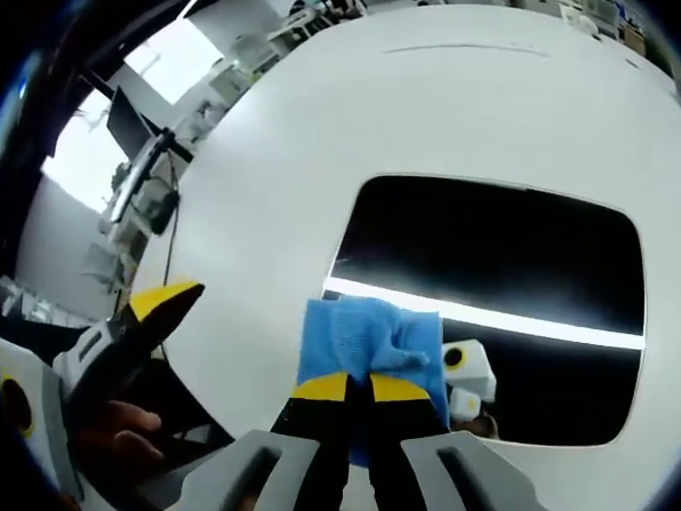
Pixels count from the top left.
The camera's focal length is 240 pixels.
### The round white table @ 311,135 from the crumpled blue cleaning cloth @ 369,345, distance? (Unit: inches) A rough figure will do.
Around 10 in

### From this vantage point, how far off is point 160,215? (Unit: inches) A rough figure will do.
Around 15 in

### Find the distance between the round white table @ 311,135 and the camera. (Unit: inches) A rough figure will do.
Around 10 in

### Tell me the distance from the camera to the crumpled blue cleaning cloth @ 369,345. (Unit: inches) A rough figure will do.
Around 4 in

